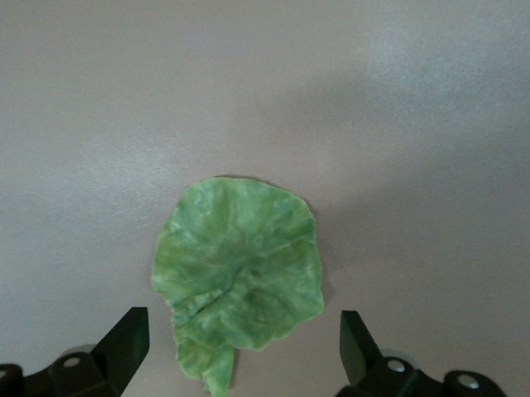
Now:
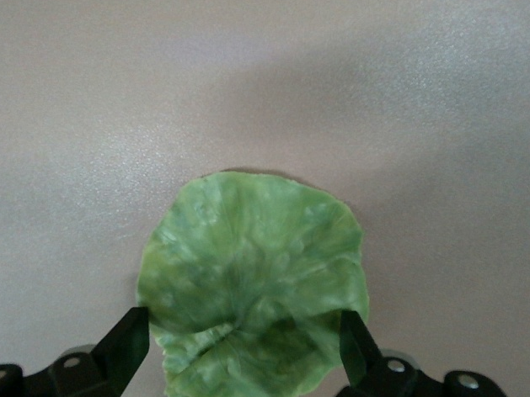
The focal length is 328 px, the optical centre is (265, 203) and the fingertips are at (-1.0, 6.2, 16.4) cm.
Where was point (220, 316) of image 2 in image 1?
[214, 282]
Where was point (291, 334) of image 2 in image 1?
[266, 294]
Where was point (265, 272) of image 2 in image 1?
[245, 249]
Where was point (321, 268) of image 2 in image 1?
[287, 246]
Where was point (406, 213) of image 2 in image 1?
[349, 206]
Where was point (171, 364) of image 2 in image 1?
[177, 320]
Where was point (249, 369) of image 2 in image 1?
[236, 318]
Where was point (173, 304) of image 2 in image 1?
[180, 275]
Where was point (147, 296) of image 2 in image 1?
[161, 269]
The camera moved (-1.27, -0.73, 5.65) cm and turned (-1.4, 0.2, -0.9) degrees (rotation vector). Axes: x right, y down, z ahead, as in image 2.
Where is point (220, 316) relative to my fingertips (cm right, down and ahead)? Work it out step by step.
In image 1: (214, 282)
Lens distortion: small
Corrected for the turn = (214, 282) rotated by (1.4, -0.2, 0.9) degrees = (212, 273)
Shift in y = 273 - 316 = -43 px
Pixels from centre = 273 - 203 = 70 px
Depth = (focal length * move down - pixels from centre * move ahead) / shift = (328 * (-0.73) - 70 * 5.65) / (-43) = (-239.44 - 395.5) / (-43) = -634.94 / (-43) = 14.8 cm
Right of the camera = (x - centre x) * depth / focal length = (220 - 265) * 14.8 / 328 = -2.0 cm
Down from the camera = (y - centre y) * depth / focal length = (316 - 203) * 14.8 / 328 = 5.1 cm
From the fingertips = (right, down, depth) - fingertips = (-2.0, 5.1, 14.8) - (-1.0, 6.2, 16.4) = (-1.0, -1.1, -1.6) cm
Is that point where the fingertips would close? maybe
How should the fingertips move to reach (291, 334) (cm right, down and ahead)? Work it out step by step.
In image 1: (266, 294)
Lens distortion: small
Corrected for the turn = (266, 294) rotated by (1.4, -0.2, 0.9) degrees = (263, 285)
Shift in y = 285 - 334 = -49 px
Pixels from centre = 285 - 203 = 82 px
Depth = (focal length * move down - pixels from centre * move ahead) / shift = (328 * (-0.73) - 82 * 5.65) / (-49) = (-239.44 - 463.3) / (-49) = -702.74 / (-49) = 14.3 cm
Right of the camera = (x - centre x) * depth / focal length = (291 - 265) * 14.3 / 328 = 1.1 cm
Down from the camera = (y - centre y) * depth / focal length = (334 - 203) * 14.3 / 328 = 5.7 cm
From the fingertips = (right, down, depth) - fingertips = (1.1, 5.7, 14.3) - (-1.0, 6.2, 16.4) = (2.1, -0.5, -2.1) cm
Is that point where the fingertips would close? maybe
